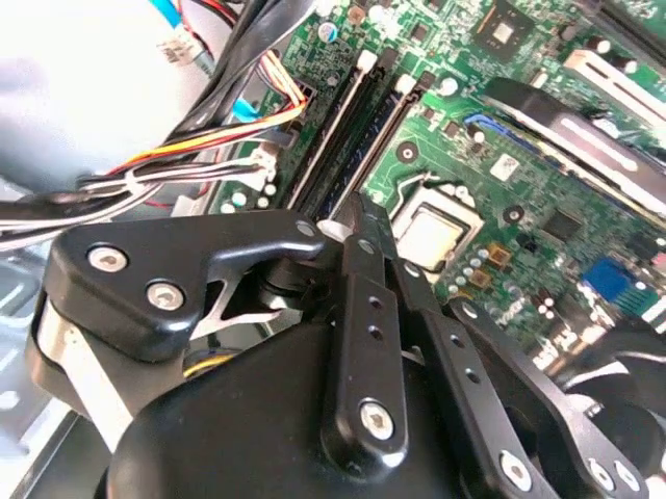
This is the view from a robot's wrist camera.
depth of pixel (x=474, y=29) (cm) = 19.3
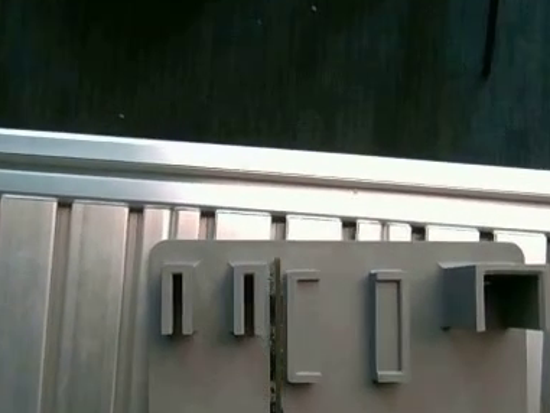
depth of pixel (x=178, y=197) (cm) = 31.6
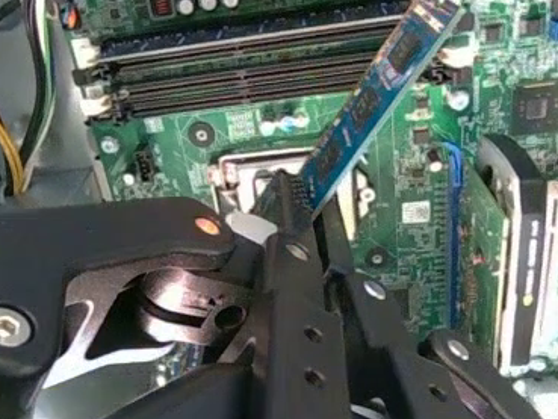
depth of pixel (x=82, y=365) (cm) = 9.8
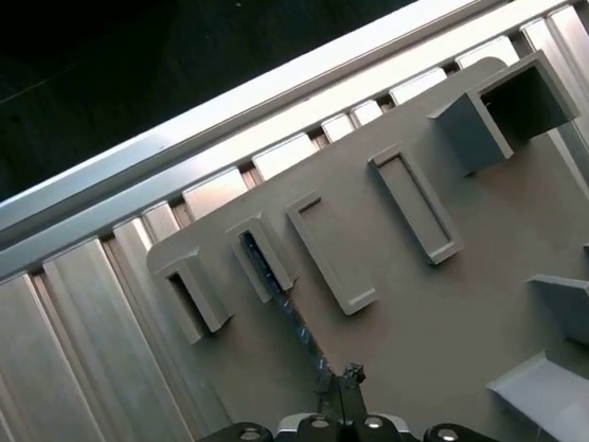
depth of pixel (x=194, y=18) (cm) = 103.6
